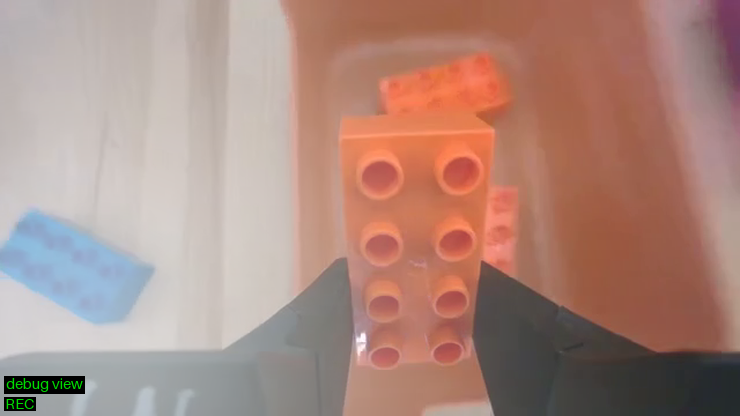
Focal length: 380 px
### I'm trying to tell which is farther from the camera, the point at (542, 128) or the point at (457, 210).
the point at (542, 128)

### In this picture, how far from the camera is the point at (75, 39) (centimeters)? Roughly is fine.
23 cm

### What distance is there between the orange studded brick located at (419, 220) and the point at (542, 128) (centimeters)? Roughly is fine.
15 cm

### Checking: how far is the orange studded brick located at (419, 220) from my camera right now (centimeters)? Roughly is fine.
8 cm

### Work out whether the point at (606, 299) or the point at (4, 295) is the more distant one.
the point at (4, 295)

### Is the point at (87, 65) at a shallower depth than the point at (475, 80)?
no

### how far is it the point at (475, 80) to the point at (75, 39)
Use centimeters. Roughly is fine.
24 cm

